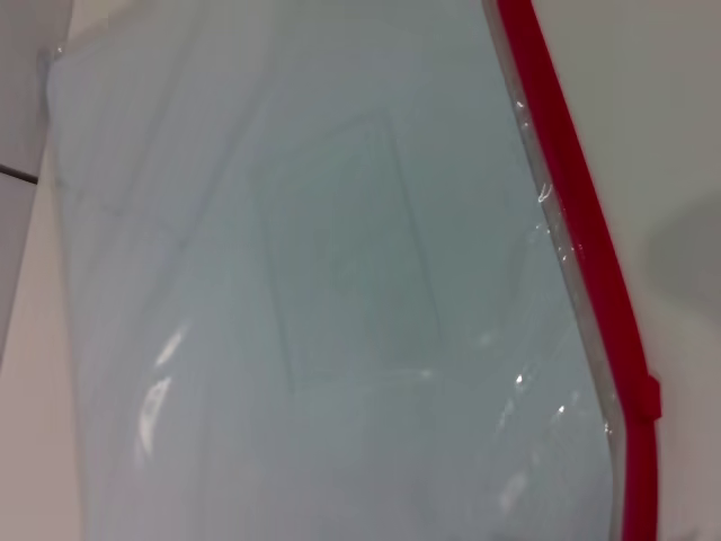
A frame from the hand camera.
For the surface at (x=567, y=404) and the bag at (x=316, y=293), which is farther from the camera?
bag at (x=316, y=293)
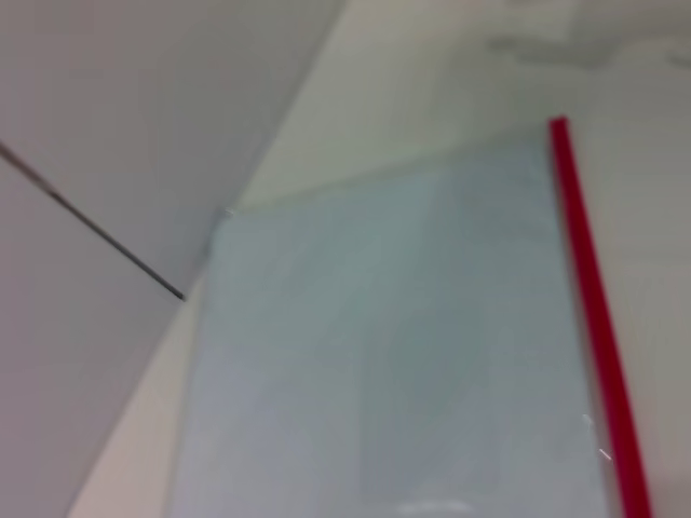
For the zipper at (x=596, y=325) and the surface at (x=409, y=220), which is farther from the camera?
surface at (x=409, y=220)
